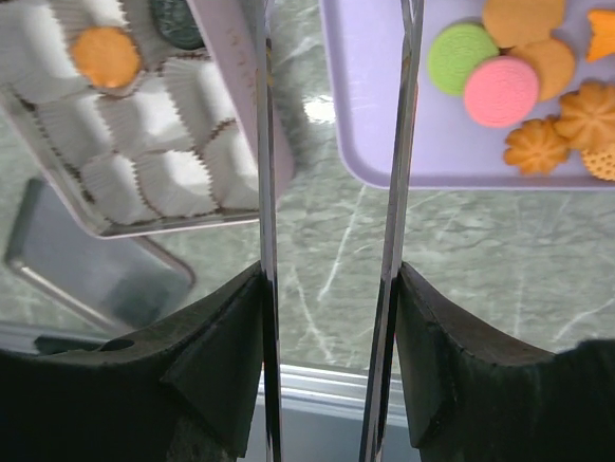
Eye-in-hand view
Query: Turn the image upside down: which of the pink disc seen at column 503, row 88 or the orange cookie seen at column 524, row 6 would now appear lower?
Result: the orange cookie
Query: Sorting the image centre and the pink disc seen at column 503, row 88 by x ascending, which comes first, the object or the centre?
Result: the centre
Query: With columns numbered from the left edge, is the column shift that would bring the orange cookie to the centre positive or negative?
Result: negative
